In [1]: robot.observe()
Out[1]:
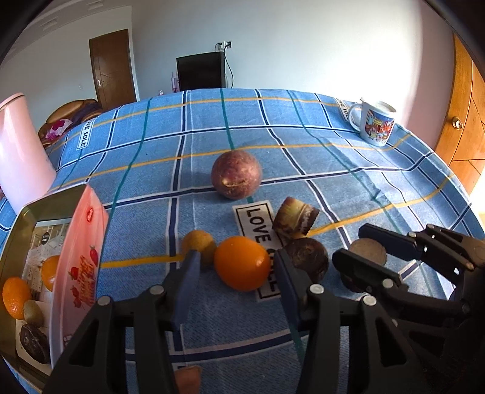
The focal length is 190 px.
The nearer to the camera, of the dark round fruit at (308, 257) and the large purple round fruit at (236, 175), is the dark round fruit.
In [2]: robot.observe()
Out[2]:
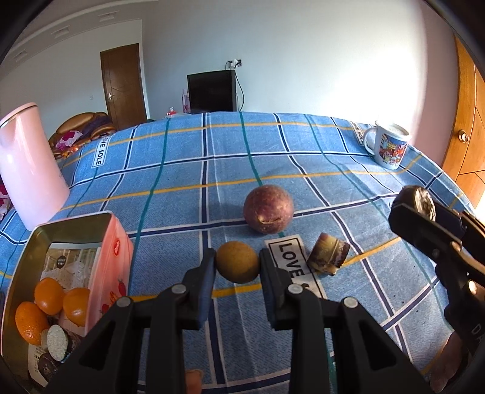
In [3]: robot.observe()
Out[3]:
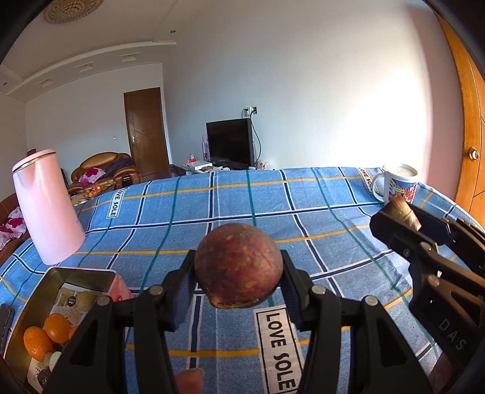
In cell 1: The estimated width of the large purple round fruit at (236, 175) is 1.9 inches.
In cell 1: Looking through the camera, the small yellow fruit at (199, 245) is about 5.0 inches away.
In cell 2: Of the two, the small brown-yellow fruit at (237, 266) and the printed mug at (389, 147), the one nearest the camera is the small brown-yellow fruit.
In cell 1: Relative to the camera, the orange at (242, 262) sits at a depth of 4.3 inches.
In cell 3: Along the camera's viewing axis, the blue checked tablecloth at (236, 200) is 14.2 inches out.
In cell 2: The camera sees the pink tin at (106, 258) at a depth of 4.5 inches.
